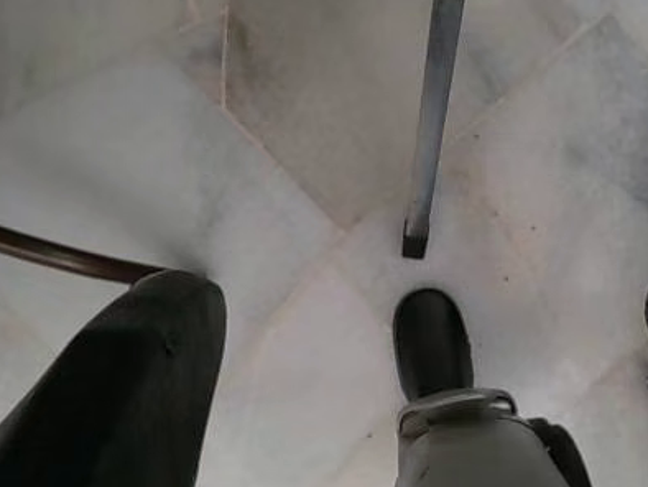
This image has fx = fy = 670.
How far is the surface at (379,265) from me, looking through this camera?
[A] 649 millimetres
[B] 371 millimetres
[A] 649 millimetres
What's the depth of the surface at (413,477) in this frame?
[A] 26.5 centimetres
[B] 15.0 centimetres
[A] 26.5 centimetres
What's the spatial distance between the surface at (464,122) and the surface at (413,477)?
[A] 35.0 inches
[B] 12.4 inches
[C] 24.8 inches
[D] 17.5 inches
[D] 17.5 inches
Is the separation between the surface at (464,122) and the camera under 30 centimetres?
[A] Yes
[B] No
[B] No
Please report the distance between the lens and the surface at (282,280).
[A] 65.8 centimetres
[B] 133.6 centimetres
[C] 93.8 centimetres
[A] 65.8 centimetres
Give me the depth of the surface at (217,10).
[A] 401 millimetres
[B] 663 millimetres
[B] 663 millimetres
